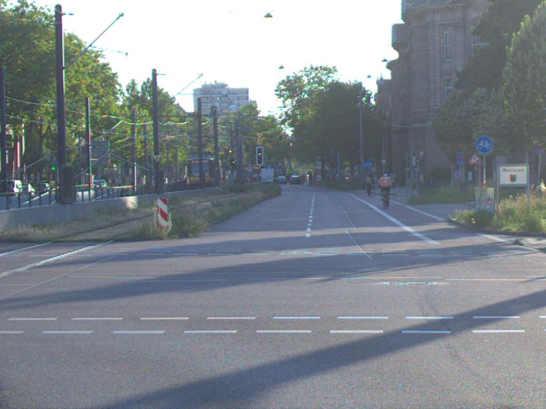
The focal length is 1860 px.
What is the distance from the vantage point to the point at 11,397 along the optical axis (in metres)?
13.0

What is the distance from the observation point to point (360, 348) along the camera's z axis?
1653cm

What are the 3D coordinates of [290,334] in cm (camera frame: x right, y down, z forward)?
(17, 125, 1803)

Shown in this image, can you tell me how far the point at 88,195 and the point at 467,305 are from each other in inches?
1612

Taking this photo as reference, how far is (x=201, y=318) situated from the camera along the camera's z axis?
20.2 m

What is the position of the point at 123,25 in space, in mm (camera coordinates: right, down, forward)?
(-4896, -5853, 61418)

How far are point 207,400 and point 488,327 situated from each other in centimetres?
660

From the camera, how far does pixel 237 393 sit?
13.2 meters

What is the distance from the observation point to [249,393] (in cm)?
1317

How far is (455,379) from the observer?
1404cm

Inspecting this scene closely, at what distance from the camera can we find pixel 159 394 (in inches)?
517

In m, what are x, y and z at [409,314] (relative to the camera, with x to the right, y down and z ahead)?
(1.51, 1.21, 20.48)

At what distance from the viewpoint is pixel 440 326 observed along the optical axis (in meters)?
19.1

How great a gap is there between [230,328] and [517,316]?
130 inches

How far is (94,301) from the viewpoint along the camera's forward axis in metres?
22.7

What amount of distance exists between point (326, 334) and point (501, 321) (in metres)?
2.38
